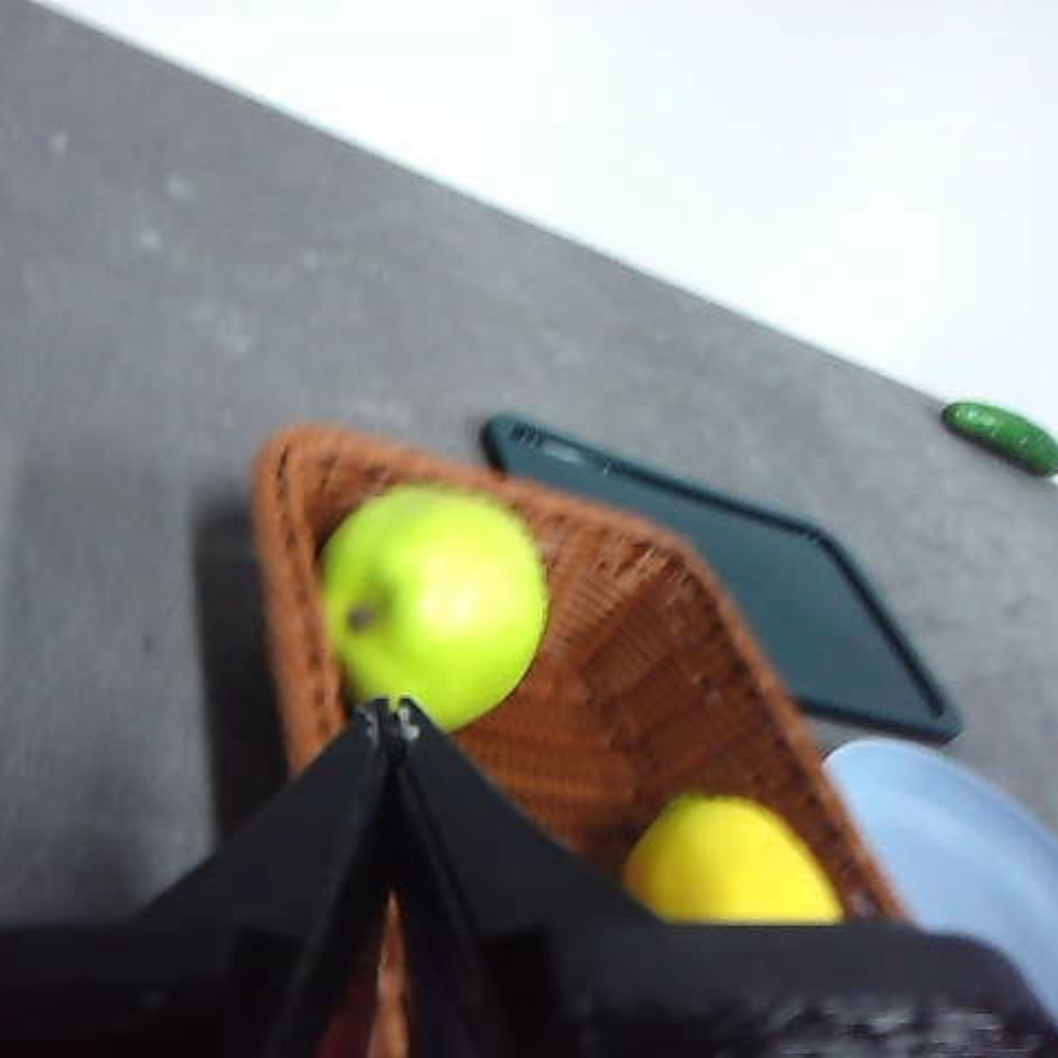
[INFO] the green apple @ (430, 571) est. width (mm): 72
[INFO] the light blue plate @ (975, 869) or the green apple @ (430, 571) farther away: light blue plate
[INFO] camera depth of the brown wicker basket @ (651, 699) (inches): 15
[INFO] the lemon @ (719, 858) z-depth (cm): 28
